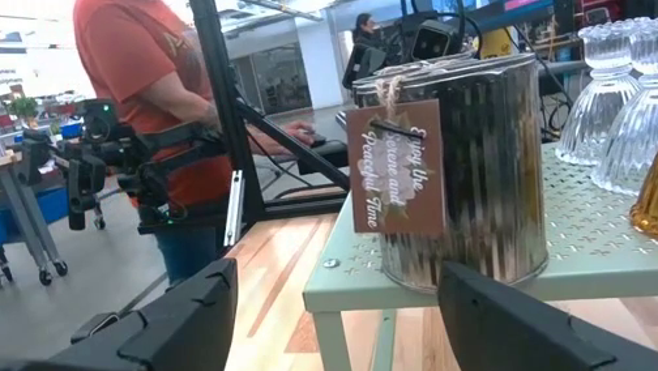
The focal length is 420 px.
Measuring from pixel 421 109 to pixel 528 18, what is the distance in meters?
0.950

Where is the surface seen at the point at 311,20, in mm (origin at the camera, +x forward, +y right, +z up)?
(4290, -182, 1639)

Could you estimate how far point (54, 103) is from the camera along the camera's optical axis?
150.09 inches

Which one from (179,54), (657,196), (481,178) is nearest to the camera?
(481,178)

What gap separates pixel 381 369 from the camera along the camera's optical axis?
0.359m

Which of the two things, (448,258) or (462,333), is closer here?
(462,333)

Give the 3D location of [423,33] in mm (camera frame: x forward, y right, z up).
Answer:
(574, 123, 199)

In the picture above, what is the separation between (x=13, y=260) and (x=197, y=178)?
3240 millimetres

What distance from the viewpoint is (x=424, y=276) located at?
0.183 m

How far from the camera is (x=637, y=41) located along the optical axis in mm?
242

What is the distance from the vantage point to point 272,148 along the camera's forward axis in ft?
2.804

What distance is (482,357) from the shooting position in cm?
8.6

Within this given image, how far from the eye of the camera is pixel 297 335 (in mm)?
426

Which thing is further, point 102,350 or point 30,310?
point 30,310

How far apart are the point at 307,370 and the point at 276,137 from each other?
0.491 metres

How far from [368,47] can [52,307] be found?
8.116ft

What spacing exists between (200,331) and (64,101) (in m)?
4.639

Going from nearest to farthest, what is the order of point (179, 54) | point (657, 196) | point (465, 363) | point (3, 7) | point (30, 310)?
1. point (465, 363)
2. point (657, 196)
3. point (179, 54)
4. point (30, 310)
5. point (3, 7)

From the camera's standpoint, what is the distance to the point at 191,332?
0.232 feet

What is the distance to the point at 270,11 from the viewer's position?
4187mm

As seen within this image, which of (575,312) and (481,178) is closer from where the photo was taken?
(481,178)

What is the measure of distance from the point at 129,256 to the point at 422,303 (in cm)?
307.1

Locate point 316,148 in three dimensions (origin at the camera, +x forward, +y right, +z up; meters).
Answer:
(1.055, -0.032, 0.091)
